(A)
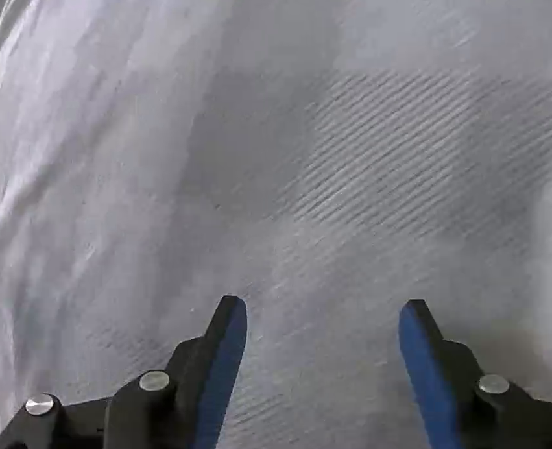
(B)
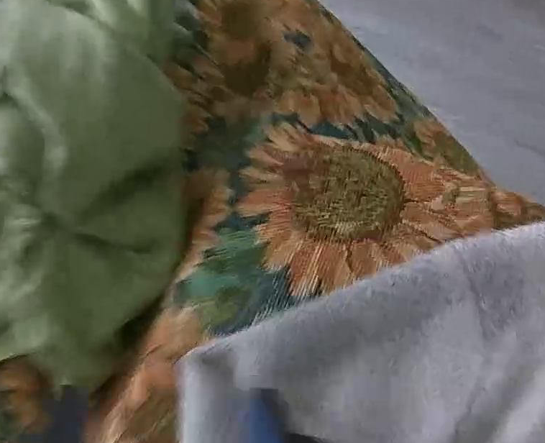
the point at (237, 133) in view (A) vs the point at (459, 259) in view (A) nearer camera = point at (459, 259) in view (A)
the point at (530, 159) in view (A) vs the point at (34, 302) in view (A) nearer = point at (530, 159) in view (A)
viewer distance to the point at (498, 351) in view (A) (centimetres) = 11
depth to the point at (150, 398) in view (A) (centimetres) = 7
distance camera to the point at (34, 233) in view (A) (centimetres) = 20
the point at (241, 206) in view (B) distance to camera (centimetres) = 19
